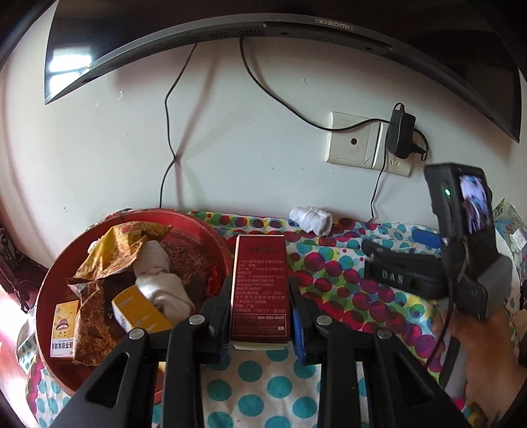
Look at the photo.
Input: I'm curious how wide the red box is. Give it in centimeters.
Output: 2.8 cm
Input: What is the distance between the camera and the red box in centimeters?
Output: 9.4 cm
